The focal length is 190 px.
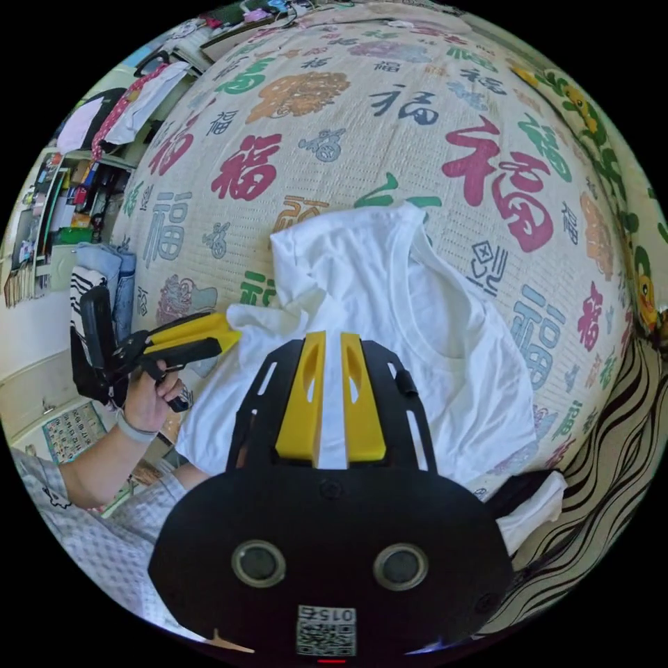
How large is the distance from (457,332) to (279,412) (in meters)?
0.202

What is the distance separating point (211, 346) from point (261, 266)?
11.1 cm

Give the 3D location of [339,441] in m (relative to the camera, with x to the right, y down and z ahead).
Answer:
(0.007, 0.142, 0.251)

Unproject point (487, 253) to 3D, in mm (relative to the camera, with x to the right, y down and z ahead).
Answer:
(172, -96, 167)

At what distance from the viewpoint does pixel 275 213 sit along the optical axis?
0.201 m

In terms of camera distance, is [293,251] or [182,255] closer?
[293,251]

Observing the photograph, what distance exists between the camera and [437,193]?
0.162m

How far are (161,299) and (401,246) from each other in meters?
0.385

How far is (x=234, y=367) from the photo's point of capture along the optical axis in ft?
0.843

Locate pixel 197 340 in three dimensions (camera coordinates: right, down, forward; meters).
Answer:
(-0.156, 0.001, 0.191)

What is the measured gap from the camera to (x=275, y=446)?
0.196 feet

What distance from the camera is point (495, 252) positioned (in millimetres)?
165

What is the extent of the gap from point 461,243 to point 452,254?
18 millimetres

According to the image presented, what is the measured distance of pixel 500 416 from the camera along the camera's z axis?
0.199 metres

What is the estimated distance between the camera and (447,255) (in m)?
0.177

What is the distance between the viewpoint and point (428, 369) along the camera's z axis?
0.673 feet

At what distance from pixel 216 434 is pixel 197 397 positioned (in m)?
0.079

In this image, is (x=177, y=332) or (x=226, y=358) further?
(x=226, y=358)

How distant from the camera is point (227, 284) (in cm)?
23.2

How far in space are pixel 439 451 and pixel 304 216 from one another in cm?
34.7
